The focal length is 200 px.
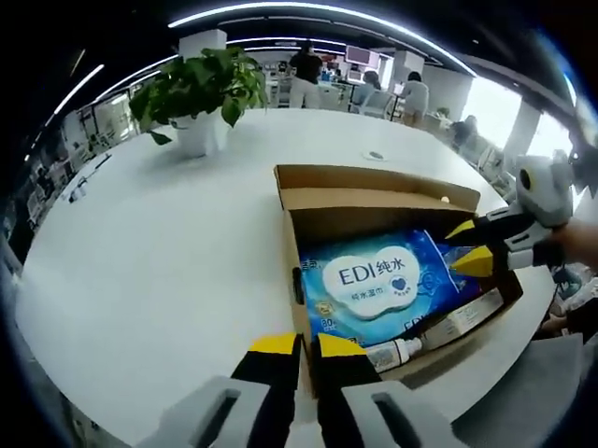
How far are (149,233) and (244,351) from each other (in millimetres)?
255

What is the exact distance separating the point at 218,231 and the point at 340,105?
10.076ft

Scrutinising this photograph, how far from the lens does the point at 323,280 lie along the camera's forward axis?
0.194m

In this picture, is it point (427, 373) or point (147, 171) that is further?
point (147, 171)

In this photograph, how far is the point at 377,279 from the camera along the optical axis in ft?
0.624

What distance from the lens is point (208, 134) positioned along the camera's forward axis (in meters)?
0.388

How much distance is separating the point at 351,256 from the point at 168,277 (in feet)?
0.774

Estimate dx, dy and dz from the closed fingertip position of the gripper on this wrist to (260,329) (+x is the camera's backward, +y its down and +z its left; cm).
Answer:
(-6.6, 4.1, 4.8)

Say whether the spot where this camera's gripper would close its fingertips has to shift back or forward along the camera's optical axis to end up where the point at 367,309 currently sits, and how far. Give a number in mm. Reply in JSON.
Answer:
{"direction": "forward", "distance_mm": 48}

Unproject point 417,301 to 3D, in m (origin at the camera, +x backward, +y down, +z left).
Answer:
(-0.174, 0.060, -0.112)

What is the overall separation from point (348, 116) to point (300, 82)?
182.0 cm

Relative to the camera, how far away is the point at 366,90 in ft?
6.000

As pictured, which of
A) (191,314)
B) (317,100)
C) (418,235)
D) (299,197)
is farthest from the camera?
(317,100)

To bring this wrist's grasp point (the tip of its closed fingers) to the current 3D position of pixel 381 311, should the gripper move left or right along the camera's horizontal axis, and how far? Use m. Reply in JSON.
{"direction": "right", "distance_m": 0.072}

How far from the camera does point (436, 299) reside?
6.72 inches

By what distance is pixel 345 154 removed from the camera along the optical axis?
1.562 feet

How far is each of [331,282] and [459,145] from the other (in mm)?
2997

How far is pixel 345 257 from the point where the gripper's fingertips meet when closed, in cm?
10.2

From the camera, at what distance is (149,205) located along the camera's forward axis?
0.298 meters

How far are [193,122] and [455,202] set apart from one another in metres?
0.571

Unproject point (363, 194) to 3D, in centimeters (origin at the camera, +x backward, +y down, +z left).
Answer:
(-30.4, -7.9, -9.0)

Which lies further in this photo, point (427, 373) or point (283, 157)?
point (283, 157)

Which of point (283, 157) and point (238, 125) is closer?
point (283, 157)

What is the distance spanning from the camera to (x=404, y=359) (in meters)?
0.148

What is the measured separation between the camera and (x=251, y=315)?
7.82 inches

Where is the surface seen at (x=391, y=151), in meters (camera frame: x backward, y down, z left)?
(-0.547, -0.296, -0.267)

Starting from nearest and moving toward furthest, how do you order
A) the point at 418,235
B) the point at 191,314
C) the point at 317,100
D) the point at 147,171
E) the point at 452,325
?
the point at 452,325
the point at 191,314
the point at 418,235
the point at 147,171
the point at 317,100
